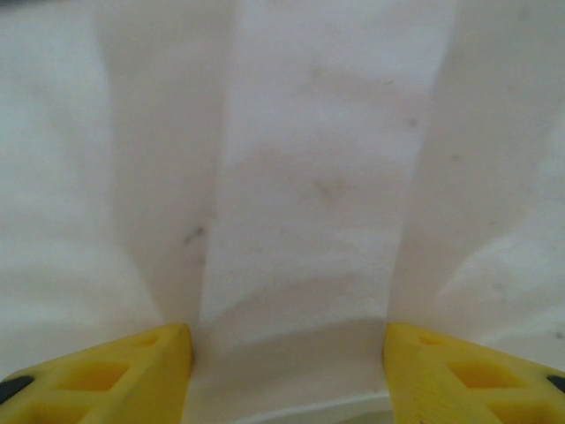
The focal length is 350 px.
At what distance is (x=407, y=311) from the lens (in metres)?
0.095

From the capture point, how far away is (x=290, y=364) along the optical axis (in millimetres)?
95

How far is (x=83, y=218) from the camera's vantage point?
9.3 cm

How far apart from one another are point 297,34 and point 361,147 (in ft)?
0.109

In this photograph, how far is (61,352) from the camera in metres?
0.098

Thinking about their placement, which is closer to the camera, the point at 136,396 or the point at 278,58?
the point at 136,396

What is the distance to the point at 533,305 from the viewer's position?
97mm

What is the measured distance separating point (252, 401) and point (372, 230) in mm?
58

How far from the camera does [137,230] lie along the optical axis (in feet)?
0.307

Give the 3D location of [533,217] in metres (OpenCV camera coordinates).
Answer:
(0.069, 0.002, 0.095)

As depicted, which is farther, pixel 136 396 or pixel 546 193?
pixel 546 193

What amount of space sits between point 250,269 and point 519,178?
77 millimetres

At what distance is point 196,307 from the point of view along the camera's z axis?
0.094 m

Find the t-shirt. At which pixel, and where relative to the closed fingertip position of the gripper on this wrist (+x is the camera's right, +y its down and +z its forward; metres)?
(309, 159), offset (0.006, -0.048, -0.002)

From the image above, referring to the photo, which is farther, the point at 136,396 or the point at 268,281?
the point at 268,281

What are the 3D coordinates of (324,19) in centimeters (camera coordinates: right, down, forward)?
(1.0, -4.8, 8.7)

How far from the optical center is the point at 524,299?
0.097m

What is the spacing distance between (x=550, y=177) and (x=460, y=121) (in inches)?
1.17
